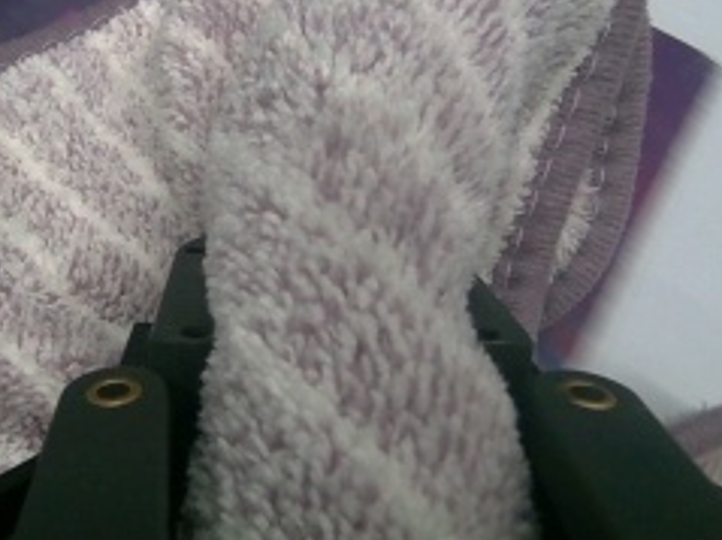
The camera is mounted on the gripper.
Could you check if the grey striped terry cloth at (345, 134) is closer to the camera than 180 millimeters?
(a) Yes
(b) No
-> (a)
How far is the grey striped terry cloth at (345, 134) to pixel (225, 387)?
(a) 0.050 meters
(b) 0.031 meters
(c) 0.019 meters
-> (b)
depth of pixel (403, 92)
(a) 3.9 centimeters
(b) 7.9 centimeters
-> (b)
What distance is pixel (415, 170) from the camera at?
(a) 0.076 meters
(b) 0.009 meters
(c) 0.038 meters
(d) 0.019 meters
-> (a)
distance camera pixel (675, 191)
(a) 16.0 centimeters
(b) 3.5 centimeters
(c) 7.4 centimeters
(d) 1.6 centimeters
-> (a)
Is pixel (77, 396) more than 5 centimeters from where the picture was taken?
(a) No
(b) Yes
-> (b)
